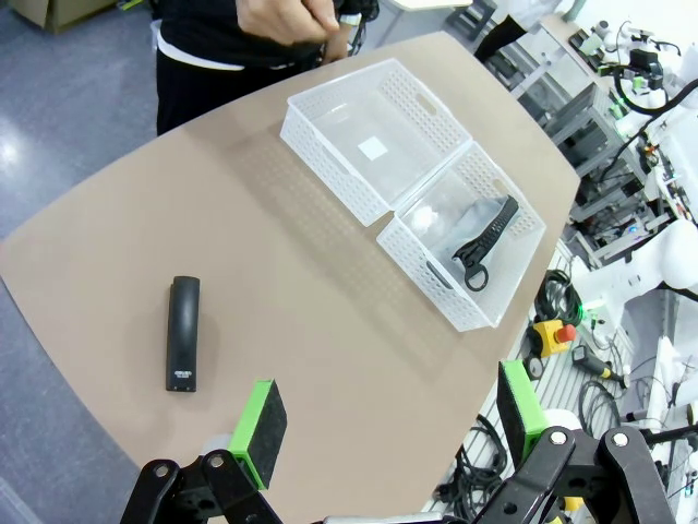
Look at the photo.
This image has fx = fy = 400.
- Give me the range from the camera to the point at x=94, y=63.
- The distance from the camera to the point at x=94, y=63 is 146.8 centimeters.
- How far is the point at x=94, y=63 to the point at x=137, y=204?
- Between the point at x=94, y=63 and the point at x=137, y=204, the distance is 170.6 centimeters.
- Compared with the point at x=295, y=54, is the point at x=243, y=379 farther from the camera? Yes or no?
- no
